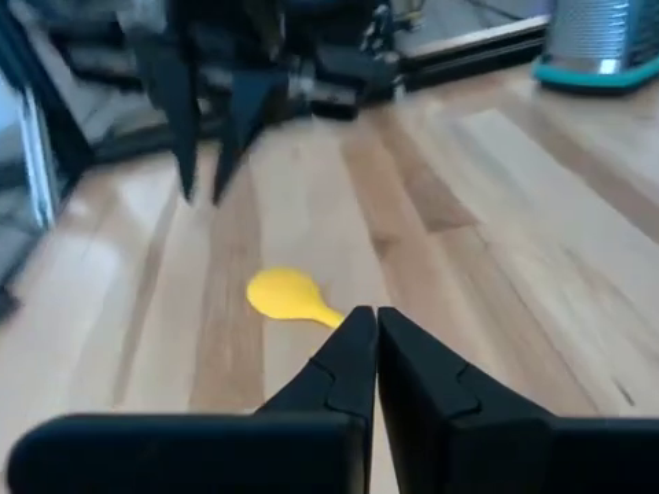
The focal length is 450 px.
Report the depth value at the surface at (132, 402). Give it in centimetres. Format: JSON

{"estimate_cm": 27.5}

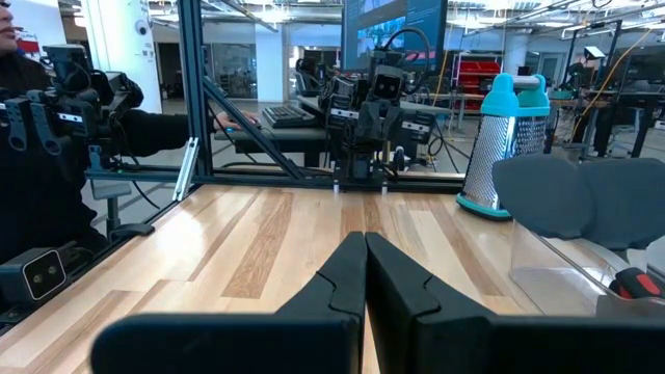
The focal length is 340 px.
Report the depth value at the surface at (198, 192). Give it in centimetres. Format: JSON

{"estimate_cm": 72.4}

